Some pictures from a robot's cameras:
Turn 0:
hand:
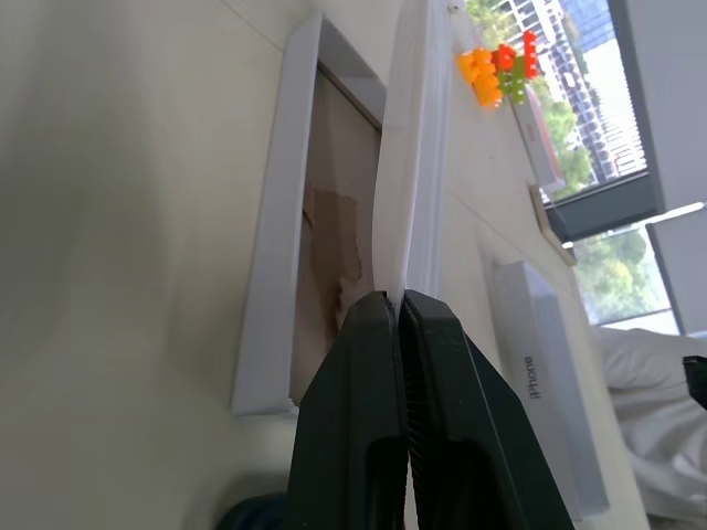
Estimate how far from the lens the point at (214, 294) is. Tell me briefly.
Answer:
Depth: 11.8 cm.
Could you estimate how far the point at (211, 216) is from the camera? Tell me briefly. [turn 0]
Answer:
About 12.5 cm from the camera.
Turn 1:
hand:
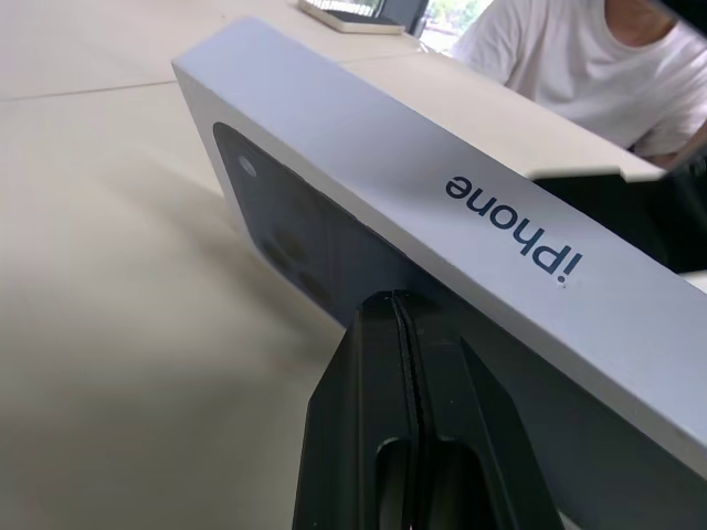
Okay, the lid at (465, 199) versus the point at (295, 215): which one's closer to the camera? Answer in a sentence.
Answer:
The lid at (465, 199) is nearer the lens.
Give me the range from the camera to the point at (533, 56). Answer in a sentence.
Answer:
I'd estimate 81.2 cm.
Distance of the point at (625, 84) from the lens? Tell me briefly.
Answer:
Approximately 79.5 cm.
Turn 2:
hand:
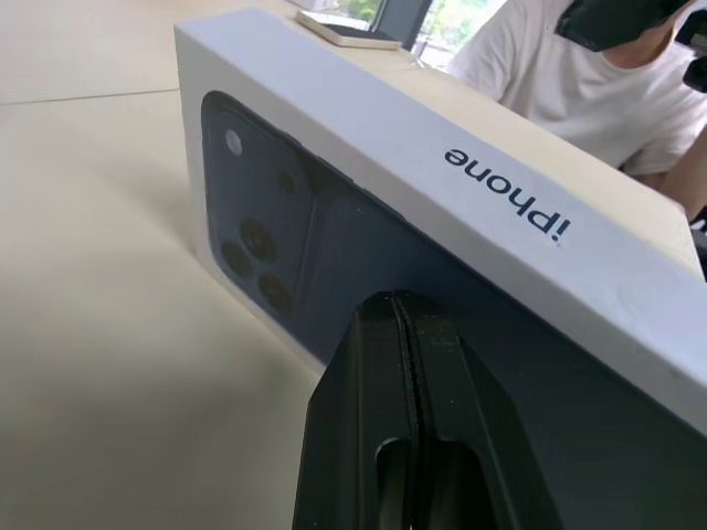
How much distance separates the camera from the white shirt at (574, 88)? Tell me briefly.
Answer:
79.6 cm, roughly.
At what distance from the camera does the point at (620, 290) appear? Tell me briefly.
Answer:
7.7 cm, roughly.
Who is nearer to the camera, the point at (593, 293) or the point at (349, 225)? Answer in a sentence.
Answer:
The point at (593, 293) is nearer the lens.
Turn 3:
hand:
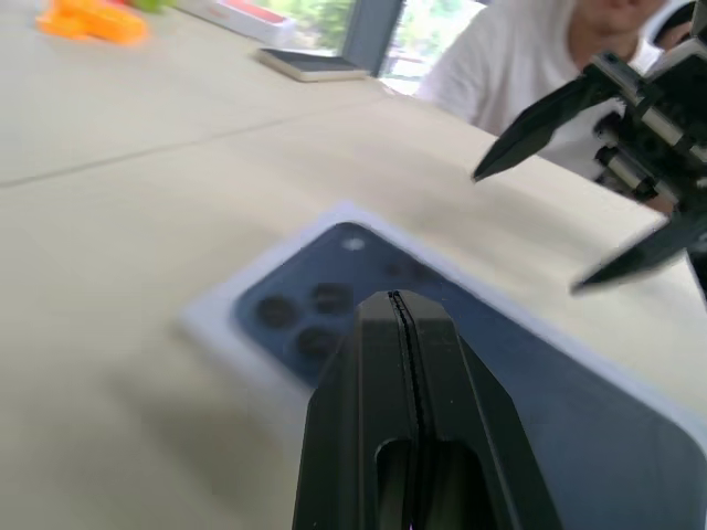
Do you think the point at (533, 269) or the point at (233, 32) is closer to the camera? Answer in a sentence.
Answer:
The point at (533, 269) is nearer the lens.
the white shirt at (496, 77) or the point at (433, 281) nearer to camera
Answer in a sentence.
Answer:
It looks like the point at (433, 281) is nearer.
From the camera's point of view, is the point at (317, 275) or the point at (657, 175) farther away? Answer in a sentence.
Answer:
The point at (657, 175), it's more distant.
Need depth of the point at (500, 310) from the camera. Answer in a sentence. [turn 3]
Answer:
It's roughly 17.4 cm from the lens.
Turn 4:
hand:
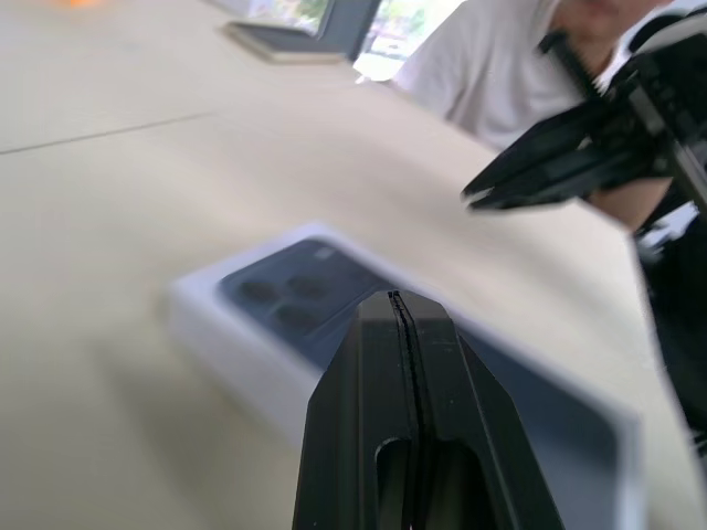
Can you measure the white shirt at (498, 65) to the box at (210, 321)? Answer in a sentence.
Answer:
It comes to 82.9 cm.
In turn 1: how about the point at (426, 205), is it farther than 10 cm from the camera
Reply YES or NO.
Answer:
NO
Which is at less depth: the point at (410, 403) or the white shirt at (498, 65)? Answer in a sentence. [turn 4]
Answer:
That's the point at (410, 403).
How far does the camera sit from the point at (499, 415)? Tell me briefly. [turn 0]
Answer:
6.2 cm or so.
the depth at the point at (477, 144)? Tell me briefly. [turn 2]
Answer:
Approximately 9.6 cm.
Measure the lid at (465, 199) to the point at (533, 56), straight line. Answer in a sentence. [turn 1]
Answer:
I get 88.2 cm.
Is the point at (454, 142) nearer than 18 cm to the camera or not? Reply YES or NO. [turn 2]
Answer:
YES
